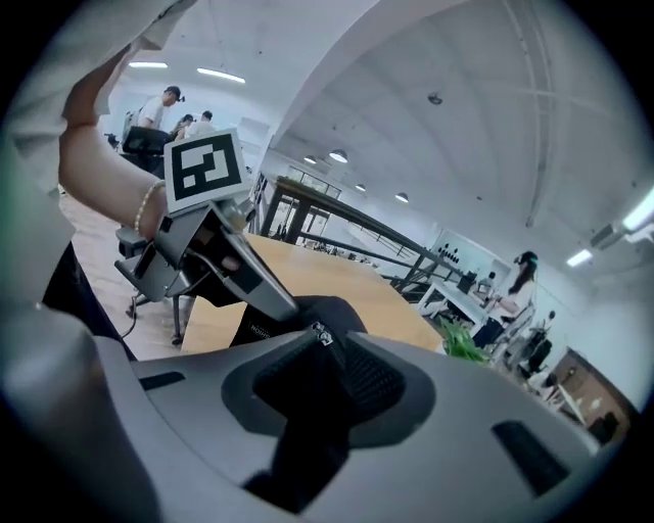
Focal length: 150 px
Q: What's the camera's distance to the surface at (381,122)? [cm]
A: Approximately 317.0 centimeters.
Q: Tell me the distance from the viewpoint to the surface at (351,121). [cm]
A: It's 358.5 centimeters away.
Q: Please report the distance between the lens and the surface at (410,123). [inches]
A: The depth is 107.8 inches.
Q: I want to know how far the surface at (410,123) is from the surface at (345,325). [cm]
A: The distance is about 463.7 centimeters.
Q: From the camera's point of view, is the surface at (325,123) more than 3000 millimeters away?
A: Yes.
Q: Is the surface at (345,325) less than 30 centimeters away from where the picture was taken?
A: Yes.
